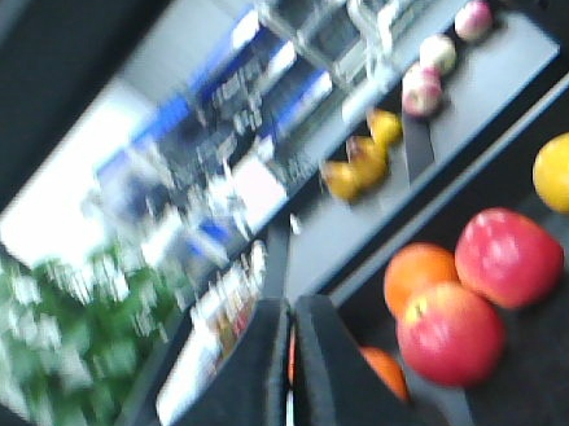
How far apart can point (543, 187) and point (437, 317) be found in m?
0.171

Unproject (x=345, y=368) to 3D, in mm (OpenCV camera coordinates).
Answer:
(9, 22, 90)

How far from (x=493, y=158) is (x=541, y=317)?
0.237 m

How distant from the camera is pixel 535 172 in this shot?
0.641 meters

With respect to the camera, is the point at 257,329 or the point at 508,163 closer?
the point at 257,329

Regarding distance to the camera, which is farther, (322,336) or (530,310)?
(530,310)

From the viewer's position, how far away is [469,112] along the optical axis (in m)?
1.167

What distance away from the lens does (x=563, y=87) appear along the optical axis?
73.7 cm

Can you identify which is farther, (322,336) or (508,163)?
(508,163)

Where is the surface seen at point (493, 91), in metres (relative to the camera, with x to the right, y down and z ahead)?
(0.373, -0.218, 1.137)

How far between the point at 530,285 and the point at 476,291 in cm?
4.9

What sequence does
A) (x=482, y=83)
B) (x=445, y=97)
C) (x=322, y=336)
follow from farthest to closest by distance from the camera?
(x=445, y=97)
(x=482, y=83)
(x=322, y=336)

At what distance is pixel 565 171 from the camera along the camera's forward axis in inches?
23.85

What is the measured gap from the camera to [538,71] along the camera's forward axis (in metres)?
0.836

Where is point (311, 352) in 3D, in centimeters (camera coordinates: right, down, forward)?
(0.4, 2.1, 9.6)

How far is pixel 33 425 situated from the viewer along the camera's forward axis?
1.025 meters

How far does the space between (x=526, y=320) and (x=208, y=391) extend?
58.6cm

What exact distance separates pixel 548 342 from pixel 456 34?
1.101 m

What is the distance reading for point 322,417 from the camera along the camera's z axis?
0.079 metres

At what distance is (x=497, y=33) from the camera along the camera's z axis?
1387 millimetres

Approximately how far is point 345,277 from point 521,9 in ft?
1.461

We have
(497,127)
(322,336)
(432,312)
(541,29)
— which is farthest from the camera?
(497,127)

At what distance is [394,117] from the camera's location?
1461 mm
